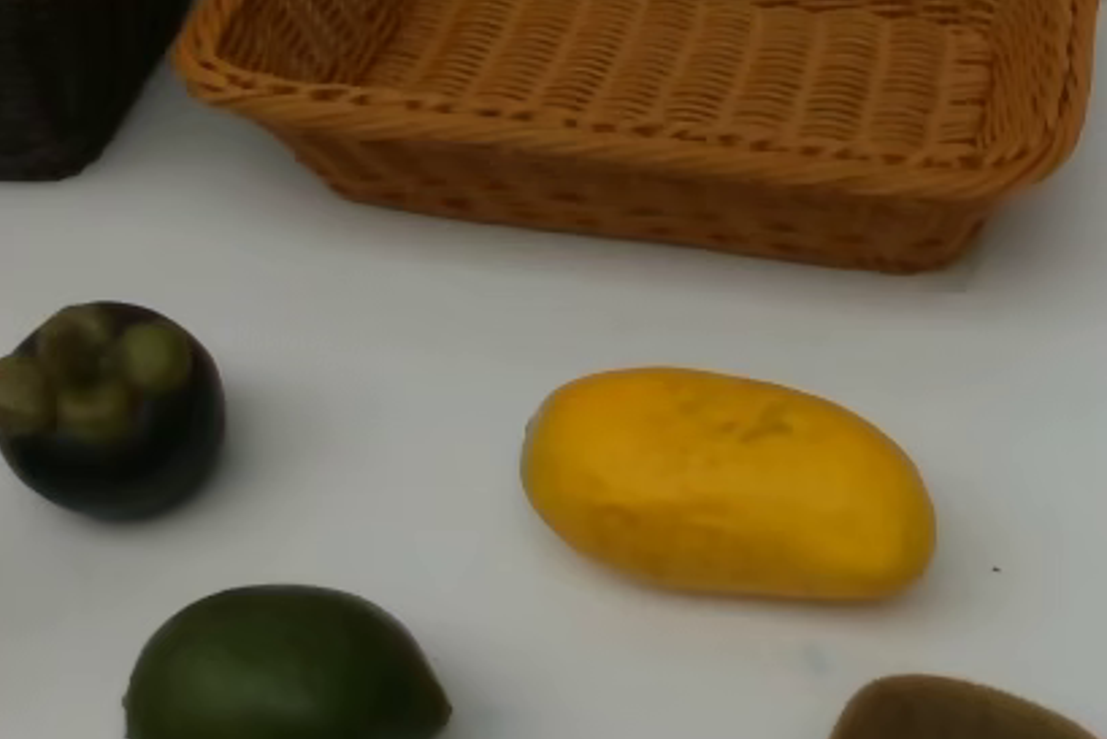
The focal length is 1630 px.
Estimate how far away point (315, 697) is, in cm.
38.5
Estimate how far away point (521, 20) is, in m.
0.650
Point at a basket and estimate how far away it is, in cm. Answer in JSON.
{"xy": [794, 50], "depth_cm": 63.0}
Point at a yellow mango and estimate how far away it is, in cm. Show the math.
Position in the image: (691, 480)
Edges: (522, 456), (932, 515)
Size in the image = sqrt((932 - 522)^2 + (515 - 456)^2) = 414 px
Real size: about 11.6 cm
Distance from the camera = focal length * real size / size in the image = 1630 * 11.6 / 414 = 45.7 cm
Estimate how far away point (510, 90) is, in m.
0.620
